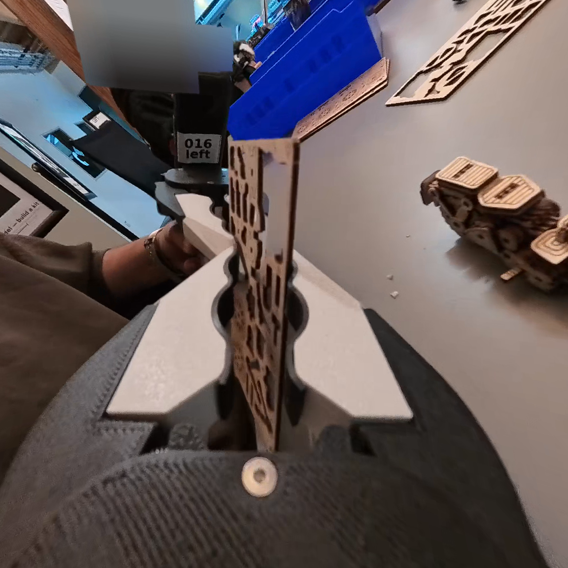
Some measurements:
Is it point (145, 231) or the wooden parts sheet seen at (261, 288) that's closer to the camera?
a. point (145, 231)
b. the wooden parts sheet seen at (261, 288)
b
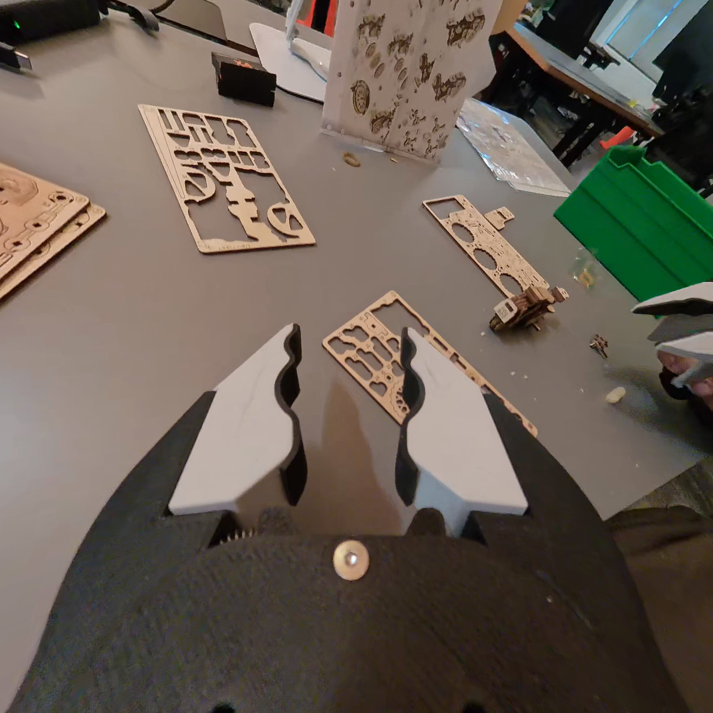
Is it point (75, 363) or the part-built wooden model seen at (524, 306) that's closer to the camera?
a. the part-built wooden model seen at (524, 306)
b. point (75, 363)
b
